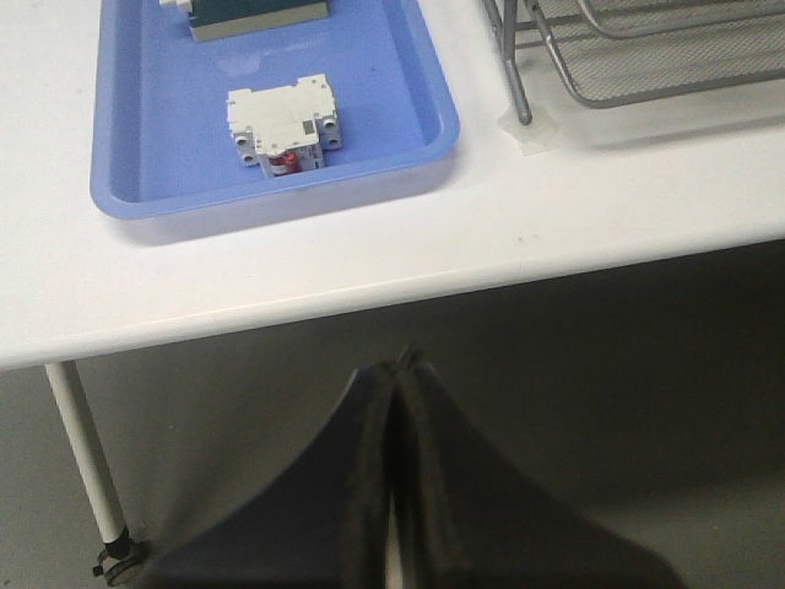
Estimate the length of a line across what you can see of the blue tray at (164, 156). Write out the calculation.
True span ≈ 26.6 cm
Opposite edges: (96, 109), (454, 109)
Span in pixels = 454 - 96 = 358 px
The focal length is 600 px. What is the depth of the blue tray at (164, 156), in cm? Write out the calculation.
Depth = focal length * true span / span in pixels = 600 * 26.6 / 358 = 44.6 cm
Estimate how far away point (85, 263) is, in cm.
41.8
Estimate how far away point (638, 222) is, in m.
0.410
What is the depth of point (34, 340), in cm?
39.1
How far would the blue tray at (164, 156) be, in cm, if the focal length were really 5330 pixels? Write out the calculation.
Depth = focal length * true span / span in pixels = 5330 * 26.6 / 358 = 396.0 cm
